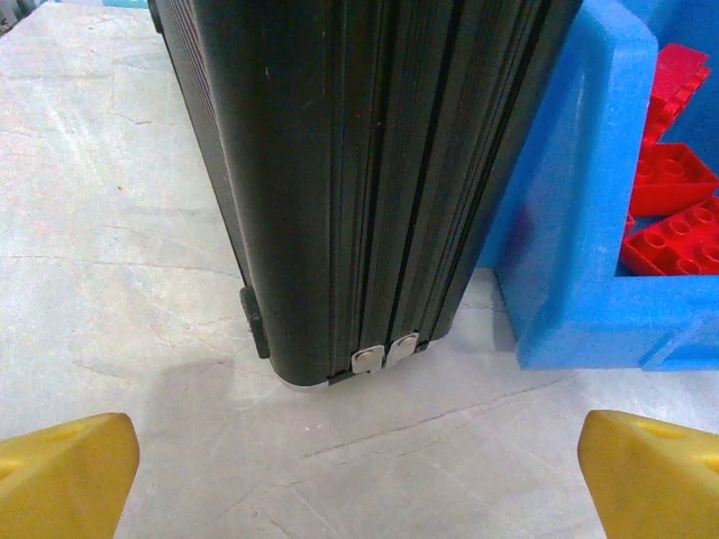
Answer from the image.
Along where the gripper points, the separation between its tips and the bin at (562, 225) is 5 centimeters.
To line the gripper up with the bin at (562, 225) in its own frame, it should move 6 centimeters right and 3 centimeters up.
